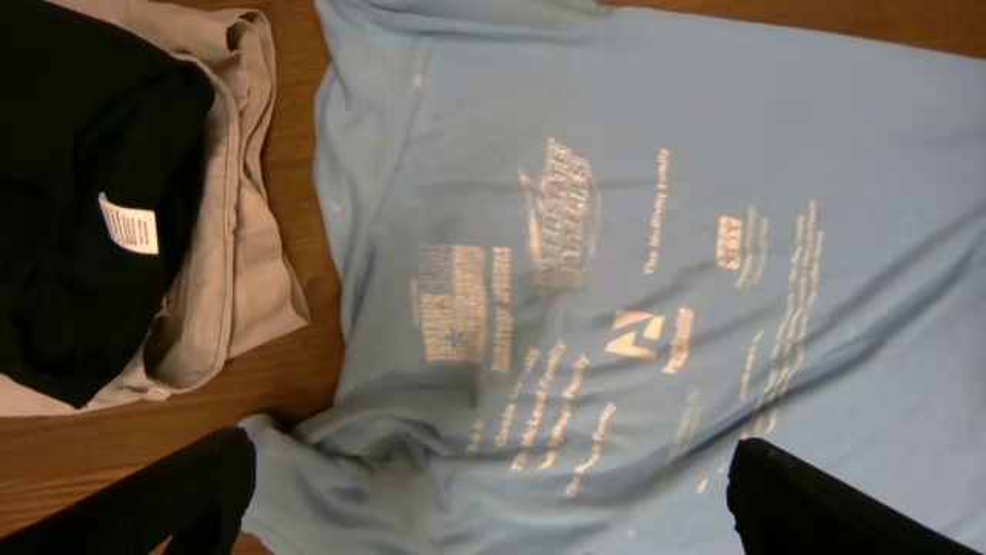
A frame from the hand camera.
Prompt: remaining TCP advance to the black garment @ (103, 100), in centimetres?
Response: 21.8 centimetres

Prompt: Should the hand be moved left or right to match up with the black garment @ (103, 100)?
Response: left

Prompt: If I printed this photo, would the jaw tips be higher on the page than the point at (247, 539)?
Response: yes

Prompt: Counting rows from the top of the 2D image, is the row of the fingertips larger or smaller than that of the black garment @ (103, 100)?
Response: larger

